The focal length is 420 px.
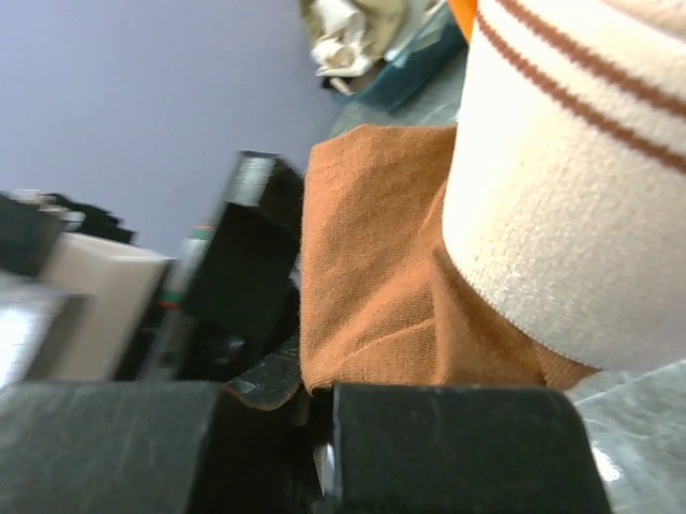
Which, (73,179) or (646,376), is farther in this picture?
(73,179)

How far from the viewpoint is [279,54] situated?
28.67 inches

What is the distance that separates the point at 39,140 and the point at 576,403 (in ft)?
2.625

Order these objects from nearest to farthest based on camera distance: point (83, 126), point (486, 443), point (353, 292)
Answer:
point (486, 443) → point (353, 292) → point (83, 126)

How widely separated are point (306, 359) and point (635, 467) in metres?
0.341

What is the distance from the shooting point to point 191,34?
2.175 ft

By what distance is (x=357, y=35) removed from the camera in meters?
0.604

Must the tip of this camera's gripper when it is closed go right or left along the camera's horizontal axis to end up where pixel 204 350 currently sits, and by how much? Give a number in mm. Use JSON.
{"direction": "left", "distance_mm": 51}

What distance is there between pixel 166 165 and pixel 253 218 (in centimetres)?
68.2

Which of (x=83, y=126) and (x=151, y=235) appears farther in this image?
(x=151, y=235)

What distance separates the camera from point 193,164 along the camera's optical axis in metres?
0.767

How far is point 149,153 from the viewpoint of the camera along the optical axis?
727mm

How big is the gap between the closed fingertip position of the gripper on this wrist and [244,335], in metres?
0.042

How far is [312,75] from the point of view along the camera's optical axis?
2.517 ft

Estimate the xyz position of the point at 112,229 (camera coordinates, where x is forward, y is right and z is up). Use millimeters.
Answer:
(245, -140, 15)

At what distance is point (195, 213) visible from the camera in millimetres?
818

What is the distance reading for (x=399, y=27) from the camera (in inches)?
22.04

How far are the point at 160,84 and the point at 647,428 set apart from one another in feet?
2.511

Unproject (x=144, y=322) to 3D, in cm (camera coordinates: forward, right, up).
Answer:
(13.9, -6.8, -2.3)

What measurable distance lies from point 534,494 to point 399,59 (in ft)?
2.030

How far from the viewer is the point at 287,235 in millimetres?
155

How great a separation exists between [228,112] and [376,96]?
0.285 m

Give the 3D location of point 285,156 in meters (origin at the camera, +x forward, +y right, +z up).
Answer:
(0.826, -0.128, 0.192)

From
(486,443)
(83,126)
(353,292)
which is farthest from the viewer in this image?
(83,126)

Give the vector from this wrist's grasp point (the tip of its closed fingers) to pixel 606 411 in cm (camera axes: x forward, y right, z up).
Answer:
(18.5, 21.0, -10.8)

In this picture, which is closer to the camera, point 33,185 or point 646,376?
point 646,376

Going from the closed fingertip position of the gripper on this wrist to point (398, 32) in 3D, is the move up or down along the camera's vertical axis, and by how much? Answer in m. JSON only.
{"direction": "up", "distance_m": 0.319}
